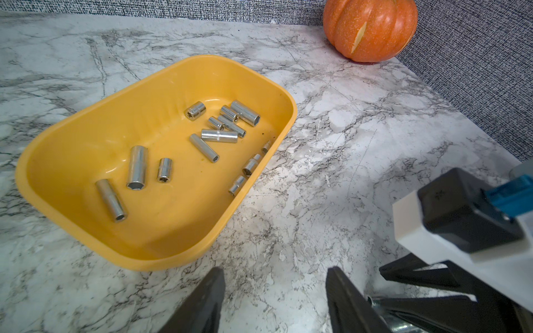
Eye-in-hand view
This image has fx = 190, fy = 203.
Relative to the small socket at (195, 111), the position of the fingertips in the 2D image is lower.
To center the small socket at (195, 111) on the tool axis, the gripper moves 11 cm to the left and 4 cm up.
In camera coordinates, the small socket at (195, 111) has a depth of 26 cm.
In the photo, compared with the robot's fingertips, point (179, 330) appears lower.
